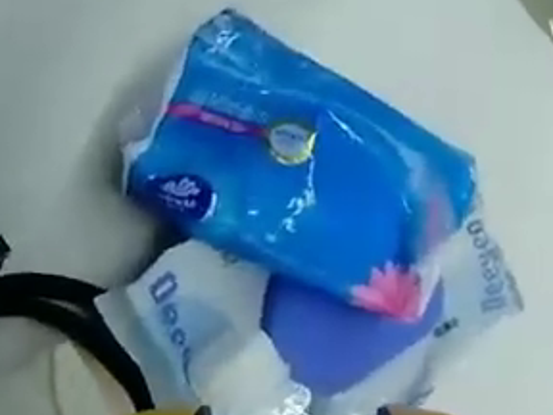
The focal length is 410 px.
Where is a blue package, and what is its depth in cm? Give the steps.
Location: (281, 164)
Edge pixels: (253, 262), (360, 89)
Size in pixels = √((360 - 253)² + (262 - 89)²) = 203 px
Physical size ≈ 7.5 cm
Distance = focal length · physical size / size in pixels = 410 · 7.5 / 203 = 15.1 cm
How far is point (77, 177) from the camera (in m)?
0.153
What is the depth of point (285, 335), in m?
0.167
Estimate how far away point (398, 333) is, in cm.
19.7
